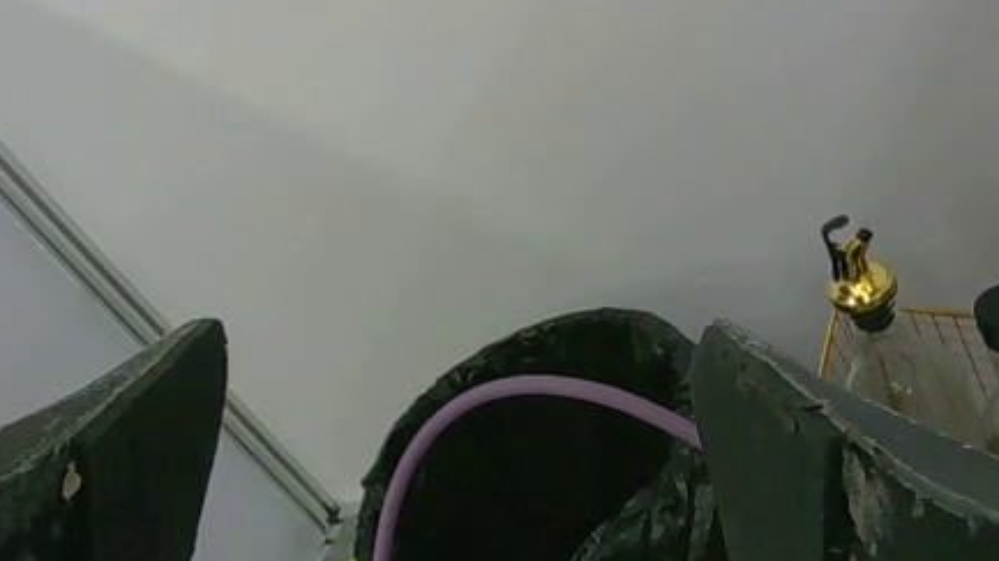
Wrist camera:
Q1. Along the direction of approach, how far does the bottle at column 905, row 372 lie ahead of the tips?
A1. 17.4 centimetres.

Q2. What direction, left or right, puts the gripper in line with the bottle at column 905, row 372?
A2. Right.

